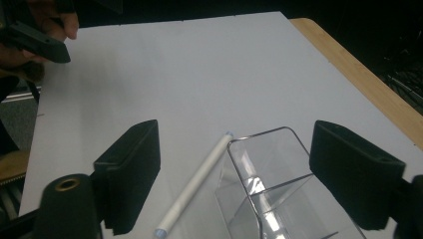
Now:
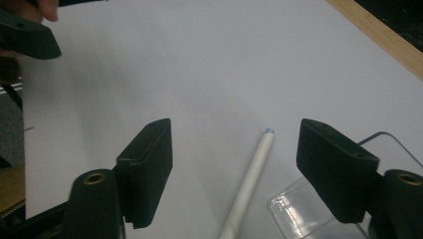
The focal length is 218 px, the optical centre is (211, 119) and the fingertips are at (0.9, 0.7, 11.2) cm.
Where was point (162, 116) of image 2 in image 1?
[147, 117]
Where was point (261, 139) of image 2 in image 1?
[220, 140]
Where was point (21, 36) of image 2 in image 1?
[46, 47]
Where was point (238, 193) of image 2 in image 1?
[191, 179]
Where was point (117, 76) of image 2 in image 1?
[117, 83]
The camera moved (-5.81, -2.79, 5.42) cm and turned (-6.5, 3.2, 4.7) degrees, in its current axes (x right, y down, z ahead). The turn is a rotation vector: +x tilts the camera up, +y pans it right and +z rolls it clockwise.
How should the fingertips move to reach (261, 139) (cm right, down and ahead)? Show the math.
Same point in image 1: (220, 140)
Lens distortion: small
Corrected for the turn = (220, 140) rotated by (6.5, -3.2, -4.7) degrees = (208, 115)
Parallax in x = 208 − 261 = -53 px
Pixels from centre = 208 − 211 = -3 px
Depth = (focal length × move right − pixels from centre × move ahead) ÷ parallax = (218 × (-5.81) − (-3) × 5.42) ÷ (-53) = (-1266.58 − (-16.26)) ÷ (-53) = -1250.32 ÷ (-53) = 23.6 cm
Right of the camera = (x − centre x) × depth ÷ focal length = (261 − 211) × 23.6 ÷ 218 = 5.4 cm
Down from the camera = (y − centre y) × depth ÷ focal length = (139 − 119) × 23.6 ÷ 218 = 2.2 cm
From the fingertips = (right, down, depth) − fingertips = (5.4, 2.2, 23.6) − (0.9, 0.7, 11.2) = (4.5, 1.5, 12.4) cm
Between the fingers? no
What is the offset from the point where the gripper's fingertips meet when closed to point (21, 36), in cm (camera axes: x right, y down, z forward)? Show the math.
Same point in image 1: (46, 47)
Lens distortion: small, but the point shifts too little to triangulate reliably
Depth by eye ≈ 11.4 cm
Right of the camera = (x − centre x) × depth ÷ focal length = (21 − 211) × 11.4 ÷ 218 = -9.9 cm
Down from the camera = (y − centre y) × depth ÷ focal length = (36 − 119) × 11.4 ÷ 218 = -4.3 cm
From the fingertips = (right, down, depth) − fingertips = (-9.9, -4.3, 11.4) − (0.9, 0.7, 11.2) = (-10.8, -5.0, 0.2) cm
Between the fingers? no
